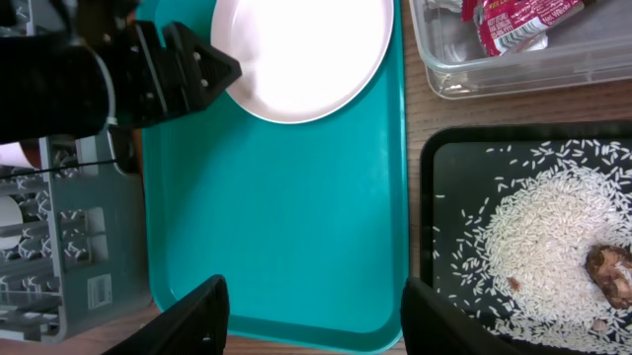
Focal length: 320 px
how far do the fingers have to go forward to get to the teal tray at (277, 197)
22.6 cm
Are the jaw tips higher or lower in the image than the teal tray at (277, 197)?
Lower
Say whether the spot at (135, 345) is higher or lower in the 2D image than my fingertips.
Lower
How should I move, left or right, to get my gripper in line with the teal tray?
Left
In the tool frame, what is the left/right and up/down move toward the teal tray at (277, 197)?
Left: 3.8 cm / down: 9.0 cm
